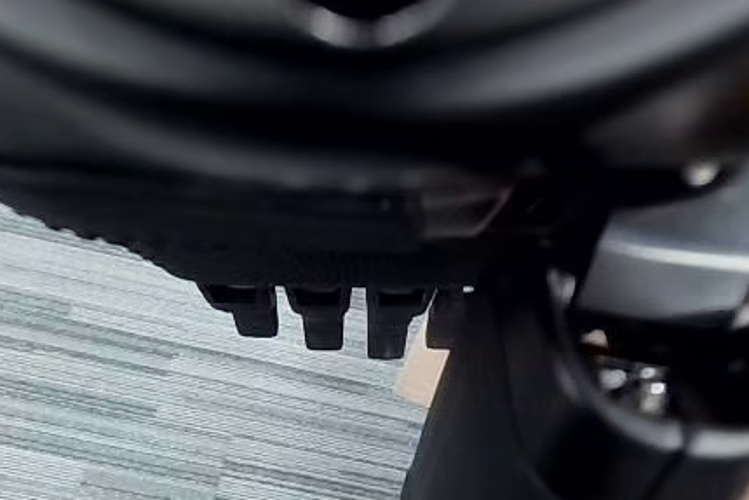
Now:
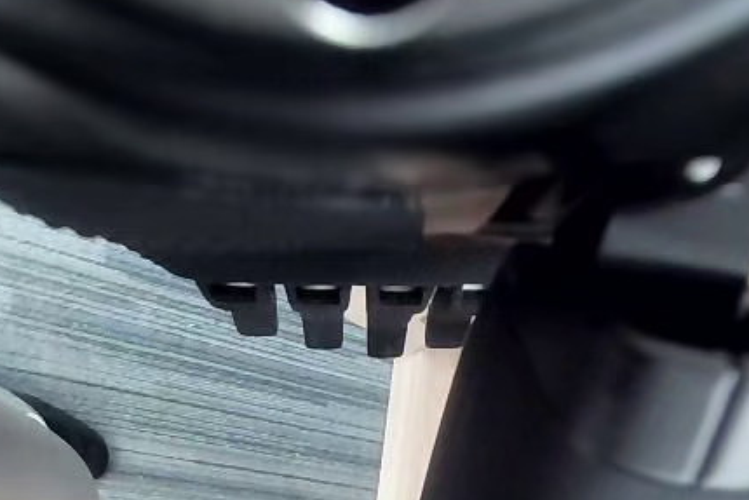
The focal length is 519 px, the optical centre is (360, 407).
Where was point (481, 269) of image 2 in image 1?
on the gripper
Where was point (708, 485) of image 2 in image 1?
moved
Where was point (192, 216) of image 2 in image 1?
on the gripper
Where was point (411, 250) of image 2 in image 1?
on the gripper
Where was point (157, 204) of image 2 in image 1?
on the gripper
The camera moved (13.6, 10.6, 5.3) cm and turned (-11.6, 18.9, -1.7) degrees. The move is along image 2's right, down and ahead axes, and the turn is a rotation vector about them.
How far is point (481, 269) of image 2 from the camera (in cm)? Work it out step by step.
Match in image 1: it moves with the camera, so can't triangulate
Depth by eye ≈ 6.8 cm
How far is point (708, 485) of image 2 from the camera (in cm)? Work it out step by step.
Match in image 1: it moved, so can't triangulate
Depth by eye ≈ 4.3 cm
